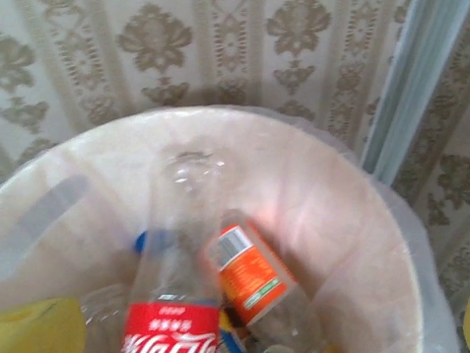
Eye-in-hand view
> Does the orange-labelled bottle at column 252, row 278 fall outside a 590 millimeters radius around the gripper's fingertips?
no
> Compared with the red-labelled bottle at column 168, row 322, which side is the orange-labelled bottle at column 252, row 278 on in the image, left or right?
right
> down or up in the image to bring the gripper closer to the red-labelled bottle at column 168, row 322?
down
